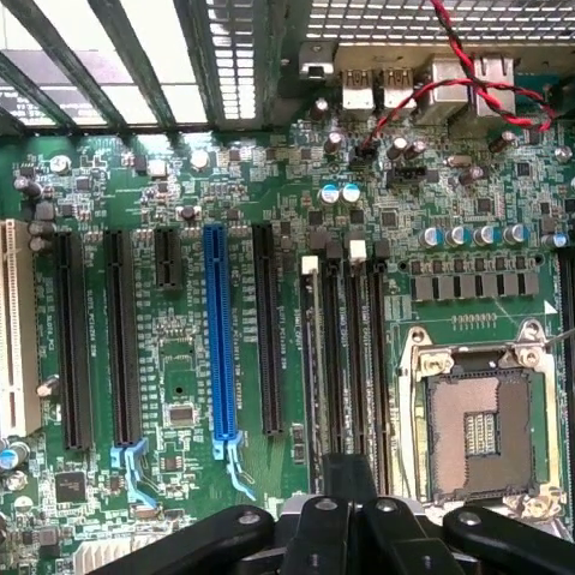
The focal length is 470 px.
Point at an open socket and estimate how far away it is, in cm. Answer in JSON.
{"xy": [480, 424], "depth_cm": 21.9}
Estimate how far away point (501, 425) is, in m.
0.219
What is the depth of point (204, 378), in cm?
20.7
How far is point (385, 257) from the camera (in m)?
0.196
